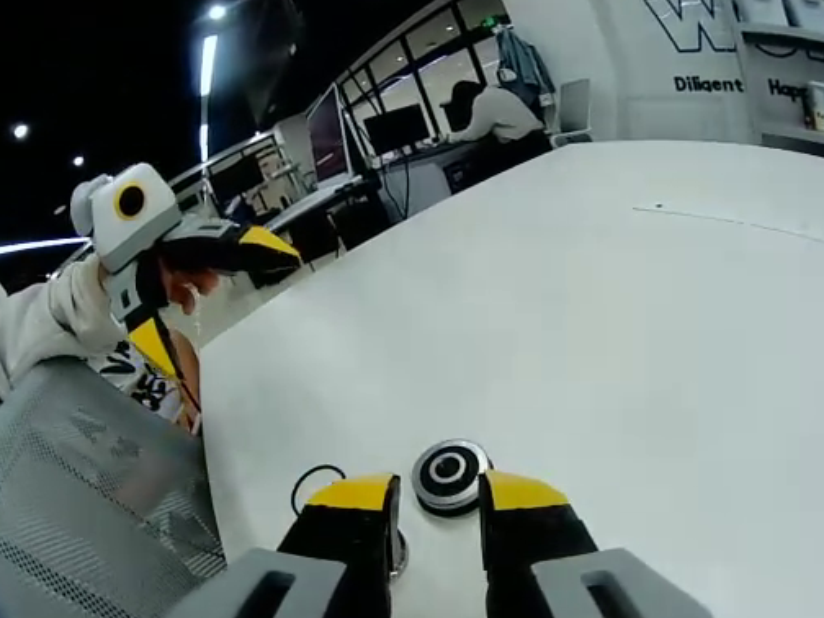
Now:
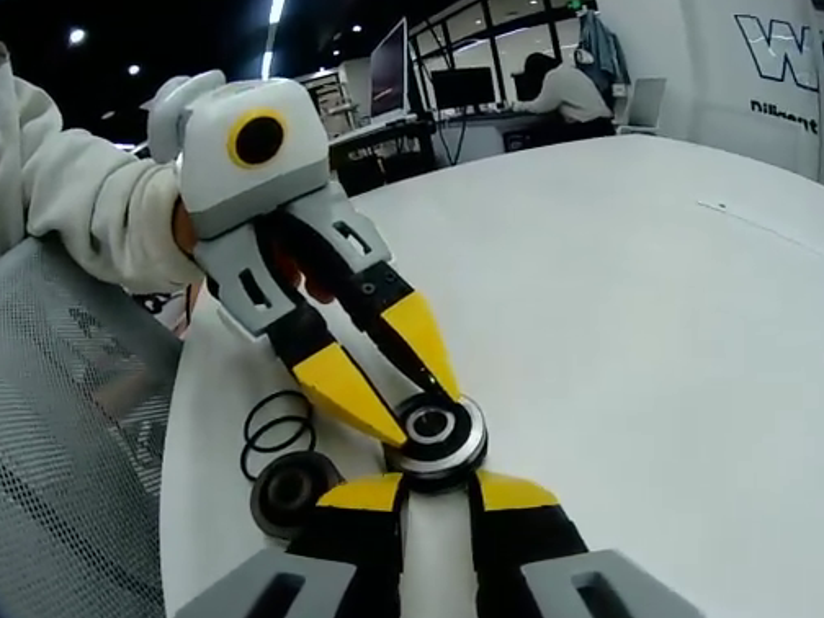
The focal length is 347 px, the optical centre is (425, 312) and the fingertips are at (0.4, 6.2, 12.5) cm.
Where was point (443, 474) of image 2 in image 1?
[457, 505]
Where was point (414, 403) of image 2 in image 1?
[433, 452]
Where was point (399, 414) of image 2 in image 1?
[422, 463]
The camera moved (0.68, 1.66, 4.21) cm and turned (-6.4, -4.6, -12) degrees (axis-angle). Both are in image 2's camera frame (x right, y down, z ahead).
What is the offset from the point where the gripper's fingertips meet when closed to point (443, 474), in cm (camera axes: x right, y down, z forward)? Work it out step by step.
In image 1: (457, 505)
Lens distortion: too large to triangulate
Depth by eye: about 11.6 cm
Right of the camera: about 0.6 cm
Down from the camera: about 5.9 cm
From the fingertips = (right, down, depth) - fingertips = (0.6, 5.9, 11.6) - (0.4, 6.2, 12.5) = (0.2, -0.3, -0.9) cm
Would closing now pinch that exact spot? yes
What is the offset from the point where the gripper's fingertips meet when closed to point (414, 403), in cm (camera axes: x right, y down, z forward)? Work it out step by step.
In image 1: (433, 452)
Lens distortion: too large to triangulate
Depth by eye: about 13.7 cm
Right of the camera = (x - centre x) * depth / focal length = (414 - 425) * 13.7 / 347 = -0.4 cm
Down from the camera = (y - centre y) * depth / focal length = (403 - 312) * 13.7 / 347 = 3.6 cm
From the fingertips = (right, down, depth) - fingertips = (-0.4, 3.6, 13.7) - (0.4, 6.2, 12.5) = (-0.8, -2.6, 1.2) cm
Would closing now pinch that exact spot? no
